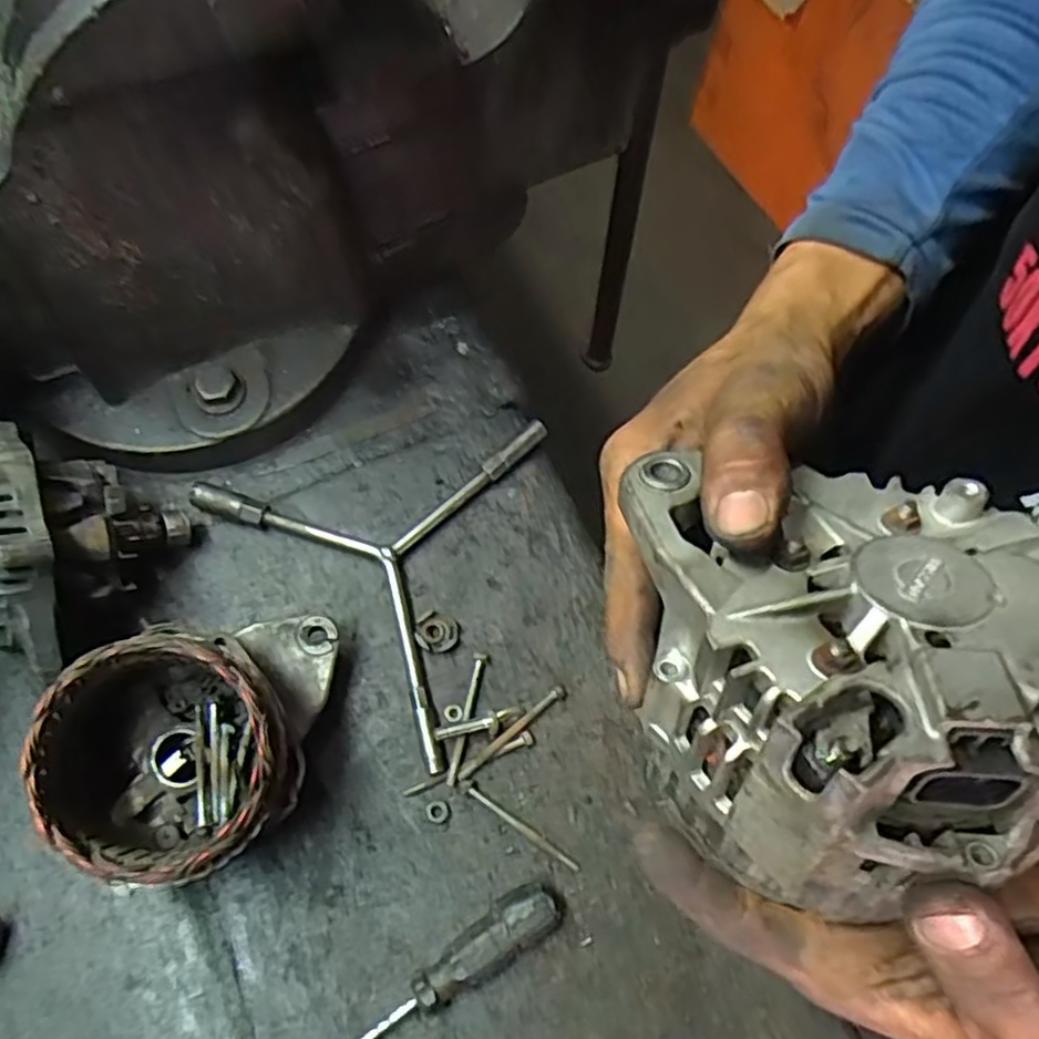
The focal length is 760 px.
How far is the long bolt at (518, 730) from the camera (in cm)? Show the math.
Edge pixels: (457, 782), (564, 689)
Real size across the line of sight ~ 8.0 cm
Size in the image = sqrt((564 - 457)**2 + (782 - 689)**2) = 142 px
Depth = focal length * real size / size in the image = 760 * 8.0 / 142 = 42.8 cm
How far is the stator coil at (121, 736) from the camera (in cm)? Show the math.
Edge pixels: (19, 764), (304, 764)
Real size across the line of sight ~ 13.1 cm
Size in the image = 304 - 19 = 285 px
Depth = focal length * real size / size in the image = 760 * 13.1 / 285 = 34.9 cm
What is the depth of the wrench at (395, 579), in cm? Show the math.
Edge pixels: (194, 485), (437, 778)
Real size across the line of sight ~ 23.5 cm
Size in the image = sqrt((437 - 194)**2 + (778 - 485)**2) = 381 px
Depth = focal length * real size / size in the image = 760 * 23.5 / 381 = 46.9 cm
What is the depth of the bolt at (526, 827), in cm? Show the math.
Edge pixels: (463, 784), (580, 871)
Real size across the line of sight ~ 7.9 cm
Size in the image = sqrt((580 - 463)**2 + (871 - 784)**2) = 146 px
Depth = focal length * real size / size in the image = 760 * 7.9 / 146 = 41.1 cm
